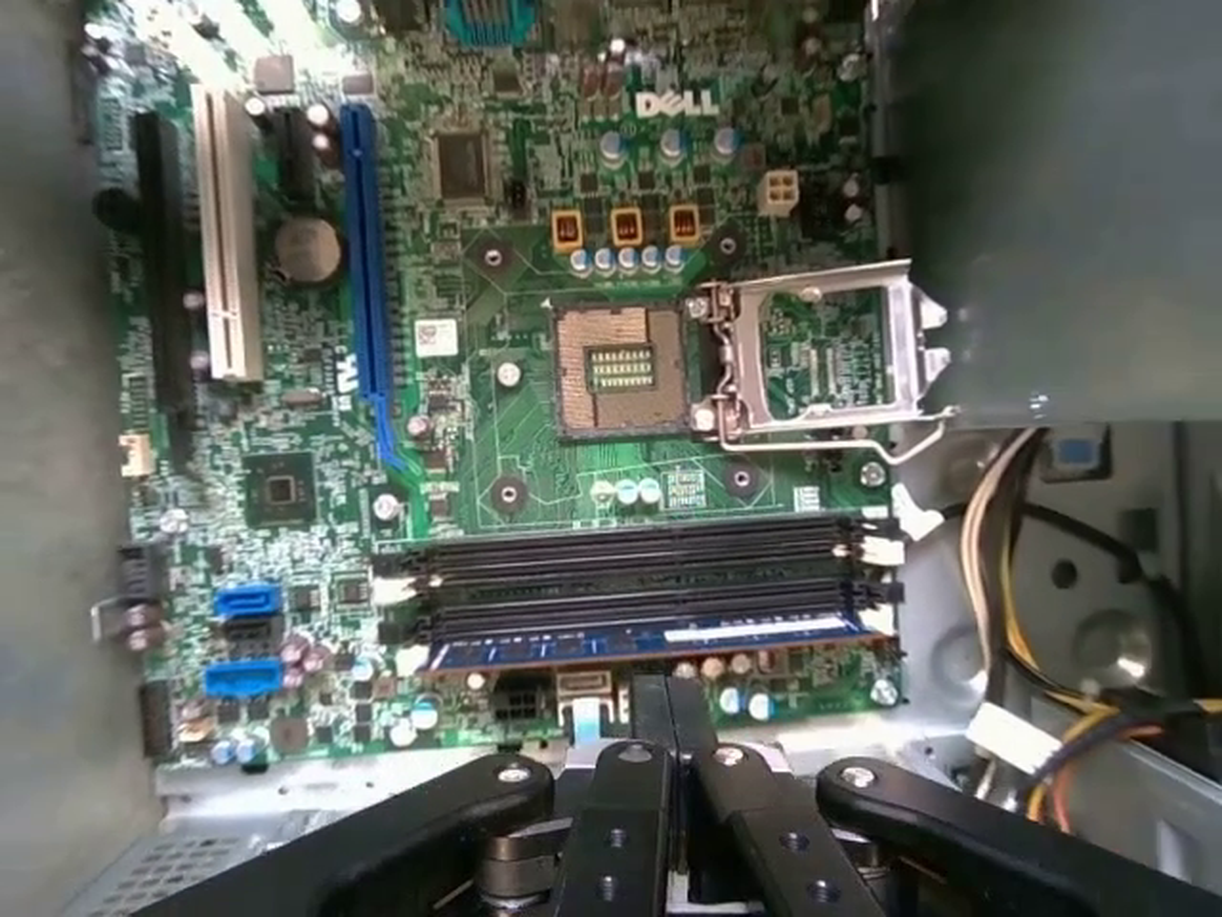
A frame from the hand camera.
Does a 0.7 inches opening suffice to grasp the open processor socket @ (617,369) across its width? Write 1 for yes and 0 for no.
0
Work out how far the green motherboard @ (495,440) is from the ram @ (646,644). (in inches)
3.1
